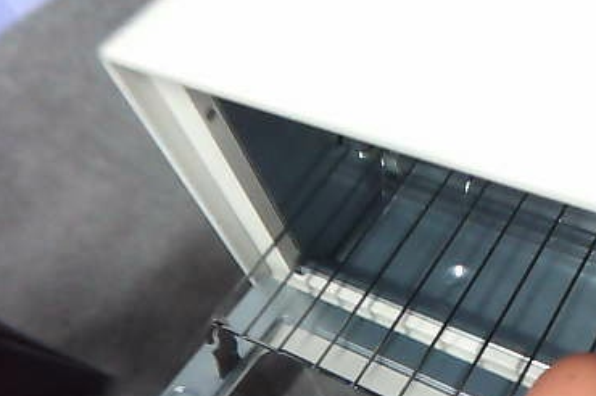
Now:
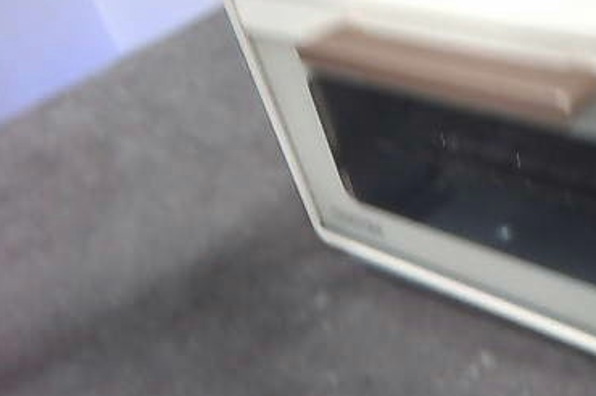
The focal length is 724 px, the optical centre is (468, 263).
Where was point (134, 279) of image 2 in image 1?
[54, 335]
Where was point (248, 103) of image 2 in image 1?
hidden
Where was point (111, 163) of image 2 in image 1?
[8, 182]
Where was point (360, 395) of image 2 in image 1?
out of view
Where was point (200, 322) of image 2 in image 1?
[134, 388]
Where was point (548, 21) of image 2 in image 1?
[494, 168]
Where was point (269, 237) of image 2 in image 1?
[198, 275]
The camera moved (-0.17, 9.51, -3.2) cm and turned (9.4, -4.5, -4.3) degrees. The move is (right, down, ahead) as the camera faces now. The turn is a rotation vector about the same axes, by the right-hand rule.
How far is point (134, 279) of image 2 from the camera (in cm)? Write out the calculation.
Match in image 1: (54, 335)
Lens distortion: small
With the camera's turn undone = (54, 335) rotated by (-9.4, 4.5, 4.3) degrees = (108, 423)
Parallax in y = 423 − 279 = 144 px
Pixels from centre = 423 − 263 = 160 px
Depth = (focal length × move down − pixels from centre × move ahead) / parallax = (724 × 9.51 − 160 × (-3.2)) / 144 = (6885.24 − (-512)) / 144 = 7397.24 / 144 = 51.4 cm
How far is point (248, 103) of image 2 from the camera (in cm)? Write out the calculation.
Match in image 1: hidden, so can't triangulate
Depth ≈ 68.4 cm
